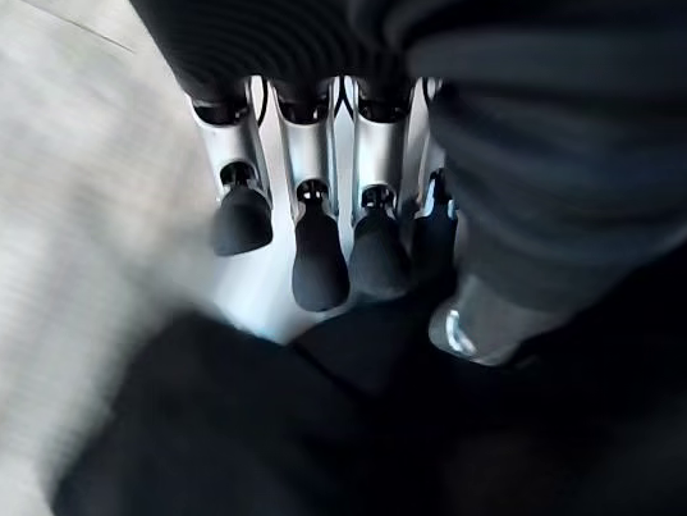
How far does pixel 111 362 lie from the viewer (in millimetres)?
167

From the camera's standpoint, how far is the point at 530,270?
0.216 ft

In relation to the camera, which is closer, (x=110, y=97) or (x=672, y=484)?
(x=672, y=484)

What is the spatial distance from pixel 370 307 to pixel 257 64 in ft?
0.295

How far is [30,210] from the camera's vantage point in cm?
16.0

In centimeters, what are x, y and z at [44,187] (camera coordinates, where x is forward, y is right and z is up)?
(16.1, -11.9, 2.8)

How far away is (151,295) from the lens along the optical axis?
0.171 m

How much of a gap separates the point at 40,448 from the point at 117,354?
0.156 ft

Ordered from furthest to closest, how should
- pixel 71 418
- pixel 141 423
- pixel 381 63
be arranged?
1. pixel 71 418
2. pixel 141 423
3. pixel 381 63

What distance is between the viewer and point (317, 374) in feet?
0.435

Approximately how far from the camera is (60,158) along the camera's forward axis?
16.3 centimetres

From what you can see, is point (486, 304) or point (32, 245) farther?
point (32, 245)

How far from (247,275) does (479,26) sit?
0.502ft

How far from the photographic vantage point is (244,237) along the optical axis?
10.8cm

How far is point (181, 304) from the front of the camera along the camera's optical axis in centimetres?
17.4

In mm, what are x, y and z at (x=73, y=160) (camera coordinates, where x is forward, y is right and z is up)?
(164, -109, 39)

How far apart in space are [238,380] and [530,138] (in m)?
0.114
